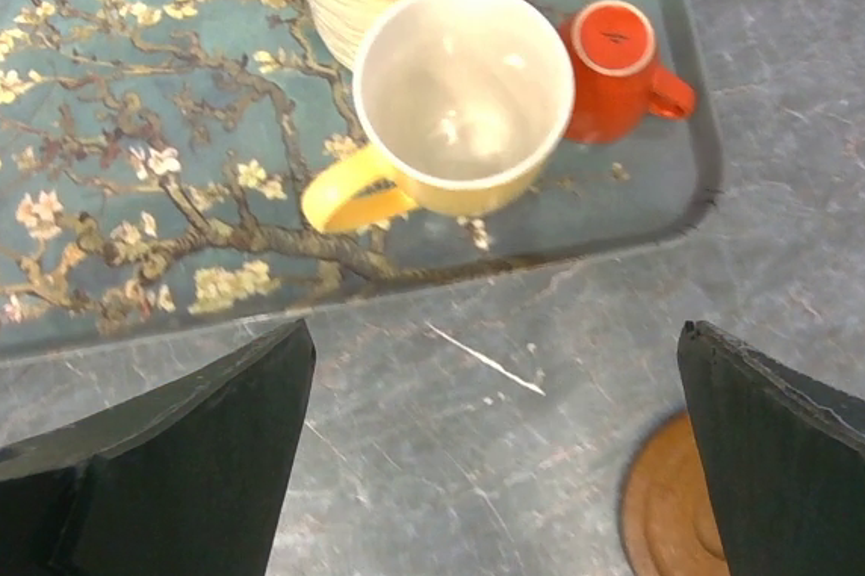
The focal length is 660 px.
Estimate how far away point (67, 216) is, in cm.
33.3
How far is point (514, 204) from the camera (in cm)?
34.1
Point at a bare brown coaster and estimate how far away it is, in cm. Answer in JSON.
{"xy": [666, 511], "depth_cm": 31.4}
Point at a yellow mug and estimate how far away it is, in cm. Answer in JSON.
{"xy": [461, 76], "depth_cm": 25.0}
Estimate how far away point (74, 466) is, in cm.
7.0
